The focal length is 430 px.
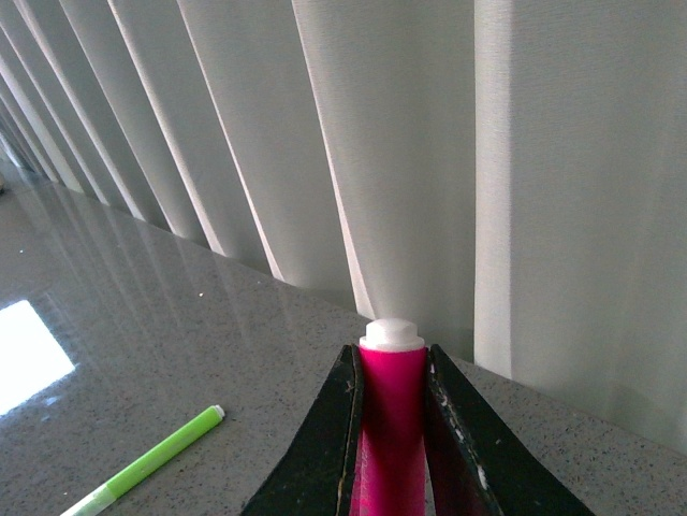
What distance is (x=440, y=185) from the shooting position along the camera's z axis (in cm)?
36.1

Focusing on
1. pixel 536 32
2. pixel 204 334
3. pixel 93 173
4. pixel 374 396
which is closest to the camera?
pixel 374 396

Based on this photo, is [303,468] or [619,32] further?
[619,32]

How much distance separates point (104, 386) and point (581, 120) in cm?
47.8

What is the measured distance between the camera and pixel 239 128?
433 mm

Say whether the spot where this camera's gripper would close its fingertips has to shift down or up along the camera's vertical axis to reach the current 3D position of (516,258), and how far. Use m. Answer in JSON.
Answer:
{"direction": "up", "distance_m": 0.026}

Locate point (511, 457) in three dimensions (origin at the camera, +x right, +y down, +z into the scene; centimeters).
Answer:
(2.5, 2.9, 6.4)

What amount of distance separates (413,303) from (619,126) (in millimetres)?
243

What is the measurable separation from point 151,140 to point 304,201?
289mm

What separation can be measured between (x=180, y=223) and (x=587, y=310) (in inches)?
23.38

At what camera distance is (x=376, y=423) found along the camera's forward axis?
89mm

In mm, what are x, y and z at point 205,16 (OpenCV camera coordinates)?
(-123, -219, 377)

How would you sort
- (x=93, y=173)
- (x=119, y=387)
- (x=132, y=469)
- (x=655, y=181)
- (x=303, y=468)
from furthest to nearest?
(x=93, y=173)
(x=119, y=387)
(x=132, y=469)
(x=655, y=181)
(x=303, y=468)

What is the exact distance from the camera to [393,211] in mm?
380

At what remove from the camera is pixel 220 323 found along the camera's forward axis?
19.43 inches

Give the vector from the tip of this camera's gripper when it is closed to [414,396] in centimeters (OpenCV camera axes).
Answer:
(0.6, 0.4, -1.4)

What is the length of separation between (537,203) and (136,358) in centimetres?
43.0

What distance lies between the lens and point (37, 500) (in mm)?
340

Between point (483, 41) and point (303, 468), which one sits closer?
point (303, 468)

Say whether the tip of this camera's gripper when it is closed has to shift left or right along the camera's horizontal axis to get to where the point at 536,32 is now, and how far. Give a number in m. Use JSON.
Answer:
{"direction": "right", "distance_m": 0.084}

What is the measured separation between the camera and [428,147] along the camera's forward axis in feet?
1.13

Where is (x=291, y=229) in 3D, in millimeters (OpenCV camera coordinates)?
(-61, -39, 502)

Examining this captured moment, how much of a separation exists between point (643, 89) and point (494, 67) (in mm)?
84

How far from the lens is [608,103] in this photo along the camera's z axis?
225 mm

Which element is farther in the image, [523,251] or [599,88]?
[523,251]

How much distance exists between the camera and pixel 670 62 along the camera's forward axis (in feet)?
0.71

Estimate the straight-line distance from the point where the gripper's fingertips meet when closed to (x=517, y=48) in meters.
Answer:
0.18
